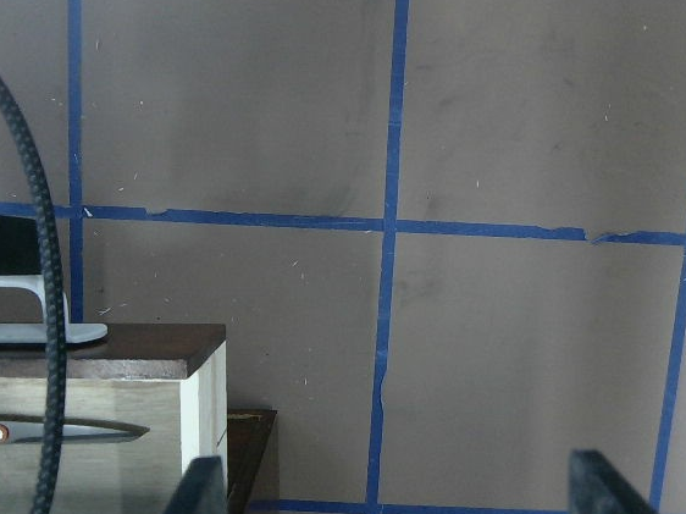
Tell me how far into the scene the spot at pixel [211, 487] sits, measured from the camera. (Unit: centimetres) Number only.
13.2

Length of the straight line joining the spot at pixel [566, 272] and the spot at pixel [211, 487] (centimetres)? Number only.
38.0

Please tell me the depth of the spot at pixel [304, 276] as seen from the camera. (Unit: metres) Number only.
0.449

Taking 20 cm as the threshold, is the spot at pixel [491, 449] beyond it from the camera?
yes

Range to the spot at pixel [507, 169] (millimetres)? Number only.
436

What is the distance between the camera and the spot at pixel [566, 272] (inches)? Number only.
17.6

